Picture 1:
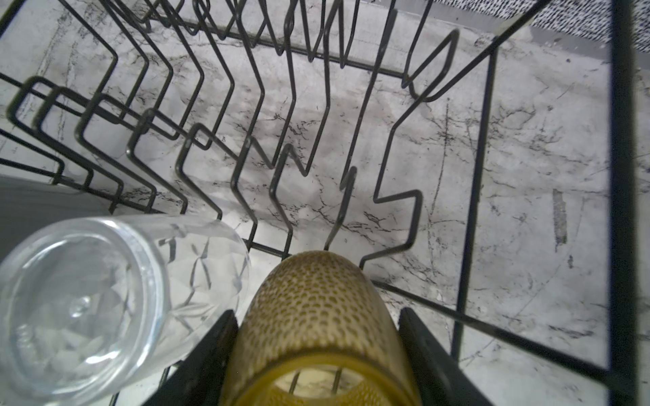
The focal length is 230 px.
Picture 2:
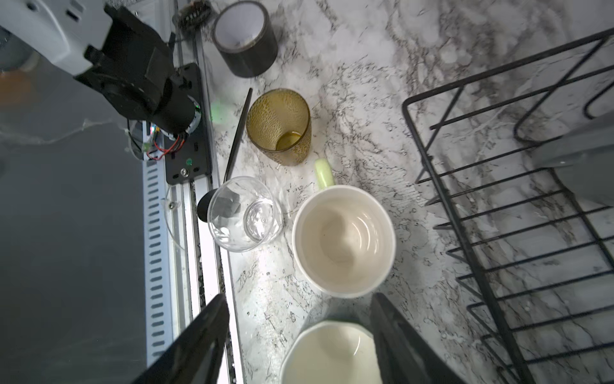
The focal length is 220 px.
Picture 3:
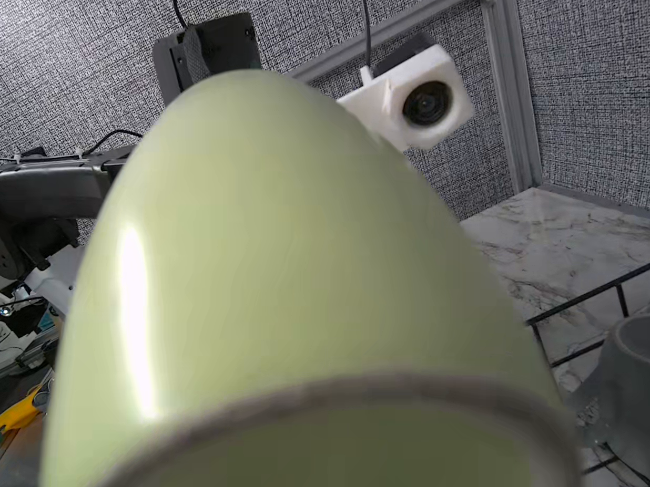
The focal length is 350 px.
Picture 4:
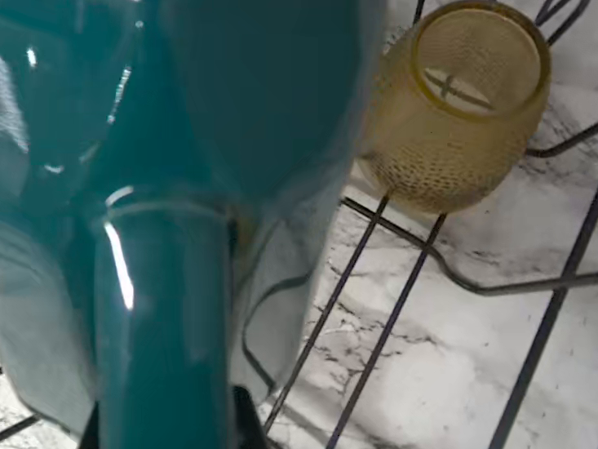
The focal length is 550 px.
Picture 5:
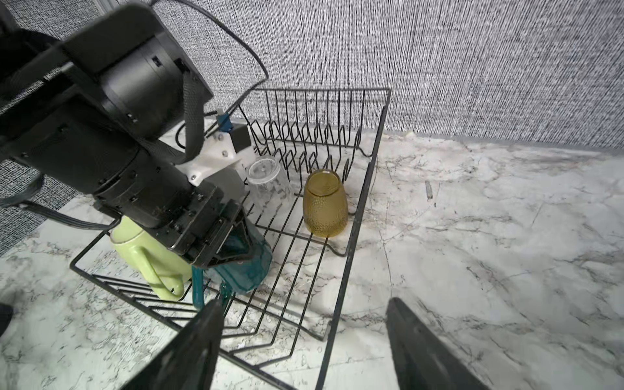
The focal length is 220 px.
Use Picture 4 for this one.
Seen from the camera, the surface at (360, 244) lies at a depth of 30.8 cm.
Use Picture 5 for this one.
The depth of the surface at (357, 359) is 26.0 cm.
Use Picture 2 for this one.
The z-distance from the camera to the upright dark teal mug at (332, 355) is 23.8 cm.
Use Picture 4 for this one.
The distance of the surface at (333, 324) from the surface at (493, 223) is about 9.6 cm.
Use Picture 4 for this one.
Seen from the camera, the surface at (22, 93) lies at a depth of 5.8 cm.
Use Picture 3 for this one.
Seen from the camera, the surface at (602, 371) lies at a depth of 33.0 cm.
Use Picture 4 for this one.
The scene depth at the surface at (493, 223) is 31.8 cm.
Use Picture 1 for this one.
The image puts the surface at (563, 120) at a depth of 19.7 cm.
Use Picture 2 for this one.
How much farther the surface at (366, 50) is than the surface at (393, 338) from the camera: 26.3 cm.
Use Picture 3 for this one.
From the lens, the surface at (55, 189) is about 29.8 cm away.
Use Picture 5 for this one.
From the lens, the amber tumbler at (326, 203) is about 30.1 cm away.
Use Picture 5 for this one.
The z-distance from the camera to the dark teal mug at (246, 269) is 25.5 cm.
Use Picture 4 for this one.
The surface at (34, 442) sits 28.8 cm from the camera.
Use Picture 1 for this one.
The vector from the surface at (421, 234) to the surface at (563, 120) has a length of 16.1 cm.
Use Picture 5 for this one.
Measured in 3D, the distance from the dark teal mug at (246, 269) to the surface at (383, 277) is 19.5 cm.
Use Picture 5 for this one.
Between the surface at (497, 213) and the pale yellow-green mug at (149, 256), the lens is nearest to the pale yellow-green mug at (149, 256).
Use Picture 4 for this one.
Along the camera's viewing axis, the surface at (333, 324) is 30.4 cm out.
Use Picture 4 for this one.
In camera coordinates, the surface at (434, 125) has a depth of 22.9 cm.
